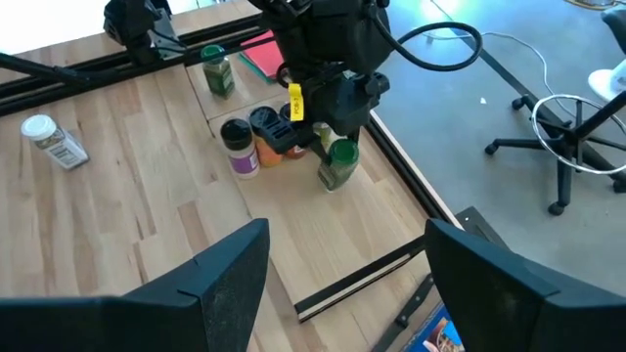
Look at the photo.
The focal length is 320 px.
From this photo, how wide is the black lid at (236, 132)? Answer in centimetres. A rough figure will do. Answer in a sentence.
To fit around the black lid at (236, 132), the fingers should spread 4 cm.
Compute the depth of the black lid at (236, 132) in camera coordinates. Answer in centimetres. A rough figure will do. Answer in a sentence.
The black lid at (236, 132) lies at roughly 47 cm from the camera.
